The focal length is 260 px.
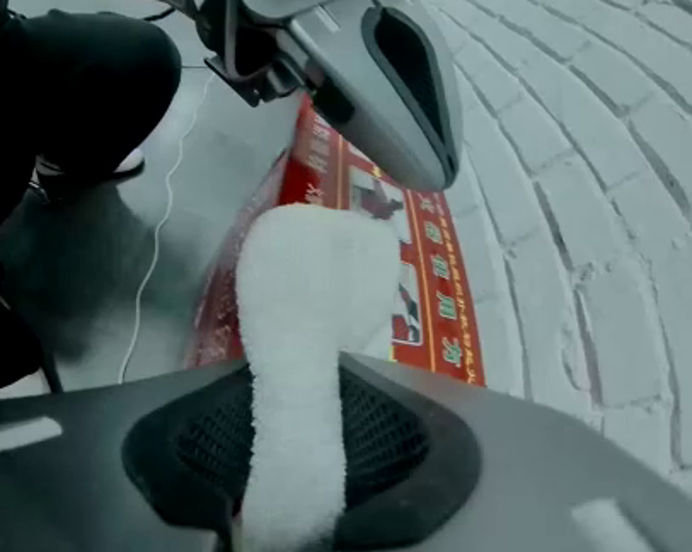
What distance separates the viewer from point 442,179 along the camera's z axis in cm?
11.5

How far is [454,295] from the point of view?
21.7 centimetres

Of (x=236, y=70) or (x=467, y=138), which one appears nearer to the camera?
(x=236, y=70)

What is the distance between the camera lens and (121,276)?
0.502 metres

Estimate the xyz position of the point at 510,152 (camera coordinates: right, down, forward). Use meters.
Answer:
(0.218, -0.150, 0.285)

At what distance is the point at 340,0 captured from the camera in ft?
0.233

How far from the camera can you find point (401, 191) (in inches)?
9.20

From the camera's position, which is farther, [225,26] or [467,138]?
[467,138]

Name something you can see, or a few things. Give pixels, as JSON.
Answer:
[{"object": "cloth", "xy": [300, 310]}]

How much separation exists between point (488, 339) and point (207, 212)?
29.79 inches

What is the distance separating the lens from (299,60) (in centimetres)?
8.0

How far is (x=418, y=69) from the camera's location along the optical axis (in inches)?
4.17

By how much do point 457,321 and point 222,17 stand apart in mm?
242

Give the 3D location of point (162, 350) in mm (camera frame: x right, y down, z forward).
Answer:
(-426, 193, 524)

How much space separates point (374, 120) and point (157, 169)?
0.836 meters

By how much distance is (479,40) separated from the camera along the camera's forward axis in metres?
0.344

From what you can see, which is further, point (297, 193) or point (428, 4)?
point (428, 4)

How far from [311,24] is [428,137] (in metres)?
0.070
